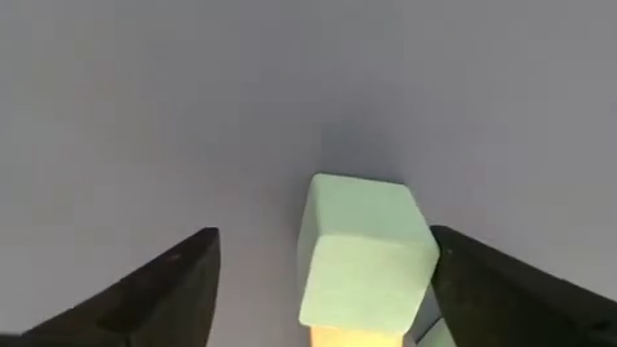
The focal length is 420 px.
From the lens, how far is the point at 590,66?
11.6cm

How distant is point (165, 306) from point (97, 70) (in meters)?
0.067

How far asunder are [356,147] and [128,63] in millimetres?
65

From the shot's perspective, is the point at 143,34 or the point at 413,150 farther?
the point at 413,150

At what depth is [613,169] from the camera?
0.132m

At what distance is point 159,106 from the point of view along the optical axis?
0.109 metres

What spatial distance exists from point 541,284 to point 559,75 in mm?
69

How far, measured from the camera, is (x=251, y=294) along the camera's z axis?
14.2cm

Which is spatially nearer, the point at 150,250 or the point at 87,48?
the point at 87,48

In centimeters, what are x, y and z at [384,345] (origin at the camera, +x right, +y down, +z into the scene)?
(2.4, 5.5, 13.4)

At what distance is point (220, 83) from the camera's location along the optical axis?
0.108 meters

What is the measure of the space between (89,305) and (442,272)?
0.072 meters

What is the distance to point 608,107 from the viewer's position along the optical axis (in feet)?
0.400

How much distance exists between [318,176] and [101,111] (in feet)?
0.203

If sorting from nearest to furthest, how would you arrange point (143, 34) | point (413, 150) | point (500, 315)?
point (500, 315)
point (143, 34)
point (413, 150)

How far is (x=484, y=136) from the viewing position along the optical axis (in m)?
0.123

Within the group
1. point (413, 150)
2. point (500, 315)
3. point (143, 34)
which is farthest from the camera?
point (413, 150)

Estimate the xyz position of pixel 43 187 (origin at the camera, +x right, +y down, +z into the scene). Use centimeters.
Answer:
(-7.7, 0.4, 11.7)

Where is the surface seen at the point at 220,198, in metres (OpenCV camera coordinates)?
(-0.027, 0.007, 0.124)

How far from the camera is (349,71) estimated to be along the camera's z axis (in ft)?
0.361

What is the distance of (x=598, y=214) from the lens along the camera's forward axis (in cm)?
14.0

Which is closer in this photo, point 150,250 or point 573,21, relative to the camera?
point 573,21
